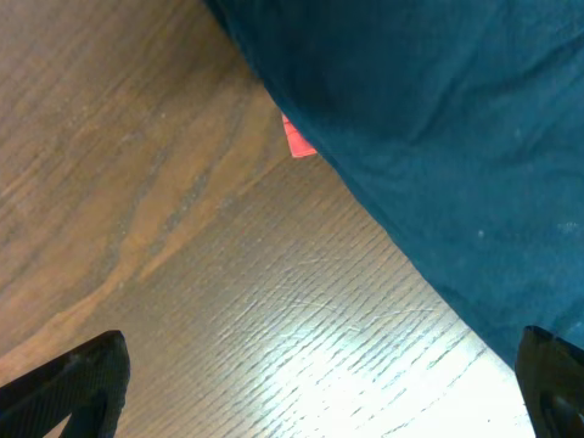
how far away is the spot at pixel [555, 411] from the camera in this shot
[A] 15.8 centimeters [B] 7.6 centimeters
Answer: [B] 7.6 centimeters
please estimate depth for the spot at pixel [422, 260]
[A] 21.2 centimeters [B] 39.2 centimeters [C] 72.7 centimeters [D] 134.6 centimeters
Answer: [A] 21.2 centimeters
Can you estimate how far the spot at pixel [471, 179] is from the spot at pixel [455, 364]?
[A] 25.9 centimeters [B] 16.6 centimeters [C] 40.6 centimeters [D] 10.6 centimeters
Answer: [D] 10.6 centimeters
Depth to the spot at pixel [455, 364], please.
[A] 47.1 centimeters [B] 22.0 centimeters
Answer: [B] 22.0 centimeters
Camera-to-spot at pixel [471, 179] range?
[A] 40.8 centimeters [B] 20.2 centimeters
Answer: [B] 20.2 centimeters
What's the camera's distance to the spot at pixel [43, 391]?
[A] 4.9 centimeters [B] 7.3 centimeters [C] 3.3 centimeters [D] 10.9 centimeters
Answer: [B] 7.3 centimeters
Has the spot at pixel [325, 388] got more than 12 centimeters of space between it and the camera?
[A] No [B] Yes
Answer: [B] Yes
